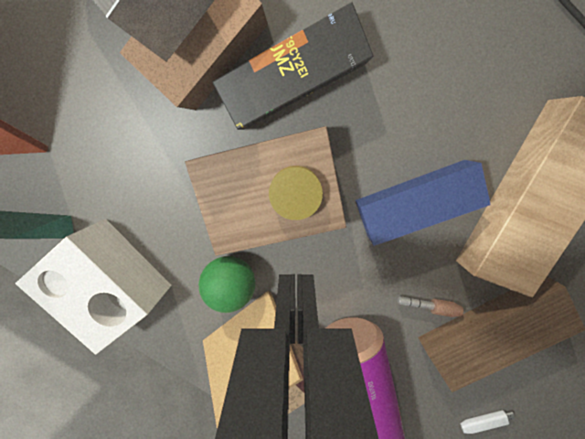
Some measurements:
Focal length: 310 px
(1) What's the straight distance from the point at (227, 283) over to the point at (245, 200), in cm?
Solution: 6.0 cm
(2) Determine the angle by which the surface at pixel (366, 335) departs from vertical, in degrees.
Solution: 0°
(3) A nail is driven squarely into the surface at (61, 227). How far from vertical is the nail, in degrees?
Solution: 90°
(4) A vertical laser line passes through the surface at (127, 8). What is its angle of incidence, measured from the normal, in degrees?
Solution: 61°
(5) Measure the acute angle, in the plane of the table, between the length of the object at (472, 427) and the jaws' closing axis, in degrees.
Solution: 20°
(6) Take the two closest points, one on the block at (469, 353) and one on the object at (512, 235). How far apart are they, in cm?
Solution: 0.9 cm
